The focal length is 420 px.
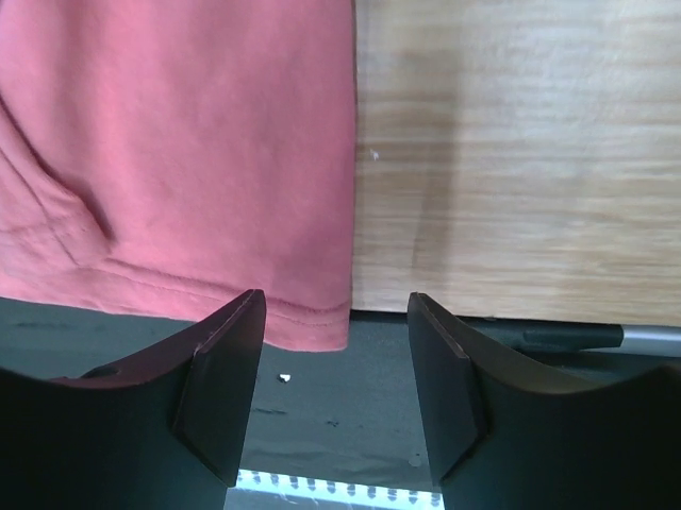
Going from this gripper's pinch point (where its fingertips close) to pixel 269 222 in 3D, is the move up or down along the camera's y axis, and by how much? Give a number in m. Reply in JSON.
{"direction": "up", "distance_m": 0.030}

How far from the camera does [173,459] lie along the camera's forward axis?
2.84 inches

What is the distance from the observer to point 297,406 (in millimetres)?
199

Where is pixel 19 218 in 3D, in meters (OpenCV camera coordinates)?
(-0.136, -0.015, 0.174)

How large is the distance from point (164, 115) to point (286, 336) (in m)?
0.094

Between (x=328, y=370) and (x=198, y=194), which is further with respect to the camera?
(x=328, y=370)

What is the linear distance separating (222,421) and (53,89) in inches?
5.25

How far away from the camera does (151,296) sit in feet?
0.601

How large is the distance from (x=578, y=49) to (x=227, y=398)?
134mm

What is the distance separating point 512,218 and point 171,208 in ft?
0.418

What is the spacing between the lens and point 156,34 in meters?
0.133

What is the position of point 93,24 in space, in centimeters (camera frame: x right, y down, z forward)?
(-8.1, -7.5, 13.5)

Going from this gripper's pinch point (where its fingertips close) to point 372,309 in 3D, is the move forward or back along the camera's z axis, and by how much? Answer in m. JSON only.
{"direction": "forward", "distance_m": 0.021}

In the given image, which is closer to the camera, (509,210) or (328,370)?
(509,210)

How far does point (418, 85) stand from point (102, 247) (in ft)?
0.454

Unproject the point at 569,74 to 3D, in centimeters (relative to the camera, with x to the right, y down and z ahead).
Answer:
(6.6, -5.2, 12.0)

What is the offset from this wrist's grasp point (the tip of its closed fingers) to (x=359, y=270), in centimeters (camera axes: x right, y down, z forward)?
(0.9, -1.2, 1.4)

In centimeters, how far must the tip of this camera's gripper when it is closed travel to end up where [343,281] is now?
1.6

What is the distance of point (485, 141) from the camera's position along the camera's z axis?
0.132 meters

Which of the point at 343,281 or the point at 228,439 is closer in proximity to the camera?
the point at 228,439

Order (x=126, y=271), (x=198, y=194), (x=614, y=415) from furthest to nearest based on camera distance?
(x=126, y=271) > (x=198, y=194) > (x=614, y=415)

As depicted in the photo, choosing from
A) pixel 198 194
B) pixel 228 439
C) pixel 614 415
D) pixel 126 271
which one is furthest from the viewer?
pixel 126 271

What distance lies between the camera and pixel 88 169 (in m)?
0.161

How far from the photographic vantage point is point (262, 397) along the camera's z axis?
20.1 cm

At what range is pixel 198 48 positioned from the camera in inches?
5.23

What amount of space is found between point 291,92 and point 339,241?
0.055m

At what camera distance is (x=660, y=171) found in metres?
0.128
